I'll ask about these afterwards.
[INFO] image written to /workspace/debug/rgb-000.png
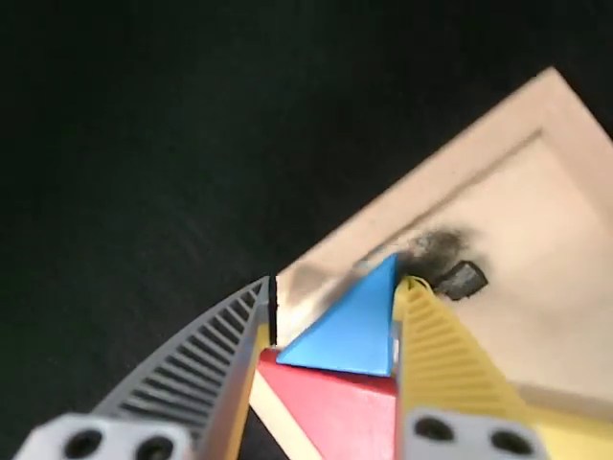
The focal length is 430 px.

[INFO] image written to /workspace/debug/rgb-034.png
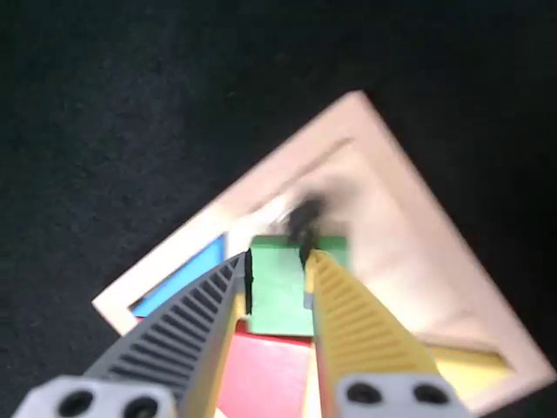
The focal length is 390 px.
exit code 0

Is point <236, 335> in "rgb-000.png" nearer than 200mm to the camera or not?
Yes.
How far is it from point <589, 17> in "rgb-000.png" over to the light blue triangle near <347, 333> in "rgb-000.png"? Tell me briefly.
93mm or so.
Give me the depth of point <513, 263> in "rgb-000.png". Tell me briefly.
It's 108mm away.
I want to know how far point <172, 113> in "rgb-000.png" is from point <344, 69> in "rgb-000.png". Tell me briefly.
50mm or so.
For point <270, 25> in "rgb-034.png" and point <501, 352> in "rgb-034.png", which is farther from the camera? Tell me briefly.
I'd go with point <501, 352> in "rgb-034.png".
